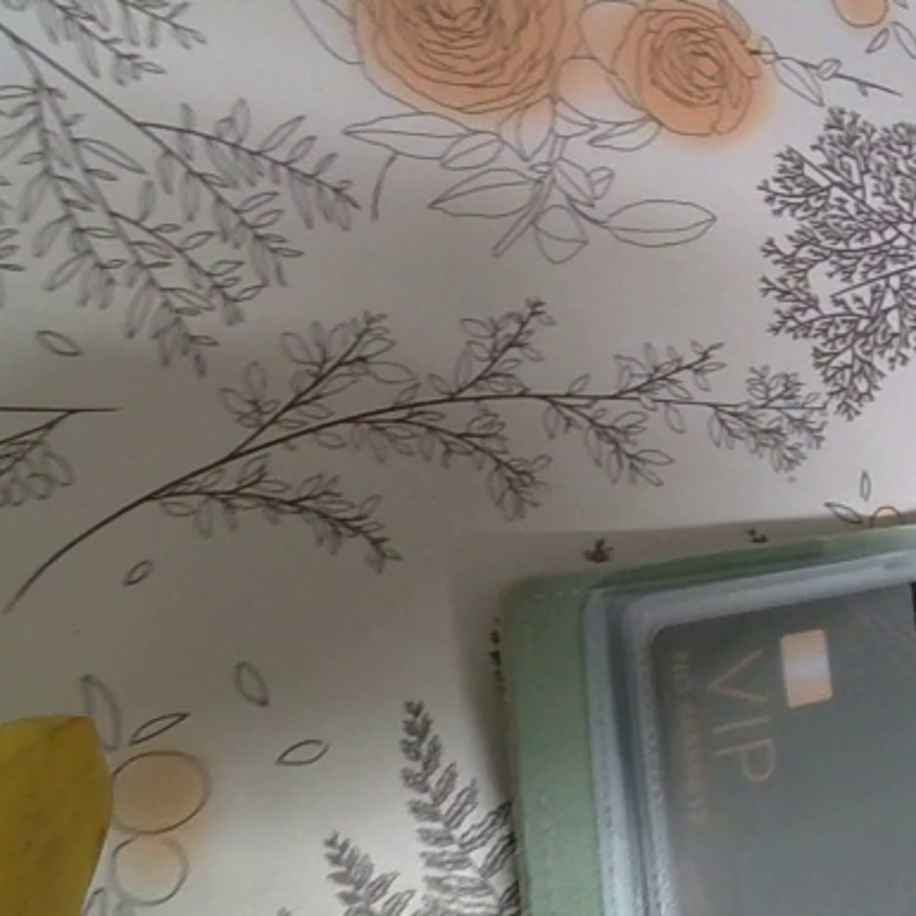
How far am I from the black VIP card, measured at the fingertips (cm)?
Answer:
The gap is 6.6 centimetres.
